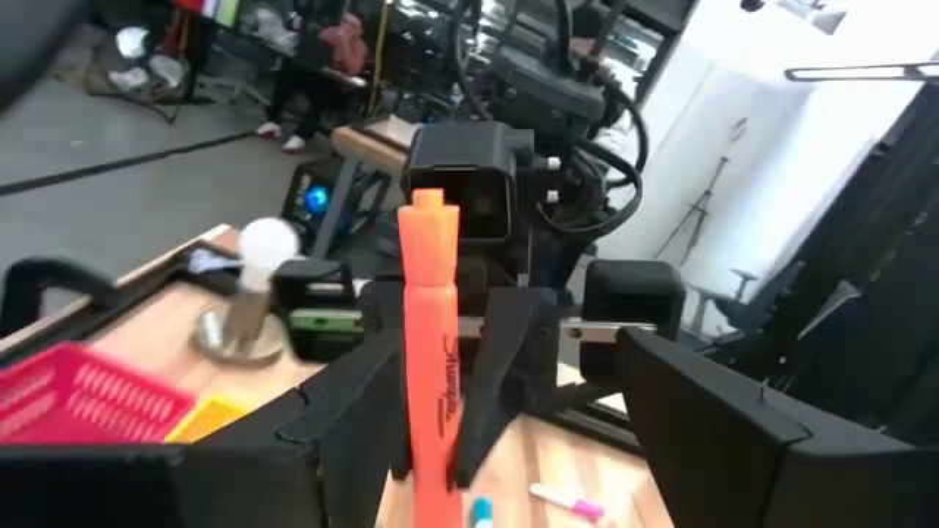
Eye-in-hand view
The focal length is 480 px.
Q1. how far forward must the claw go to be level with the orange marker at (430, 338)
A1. Still 3.2 cm.

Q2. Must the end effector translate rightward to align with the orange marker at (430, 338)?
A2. nope

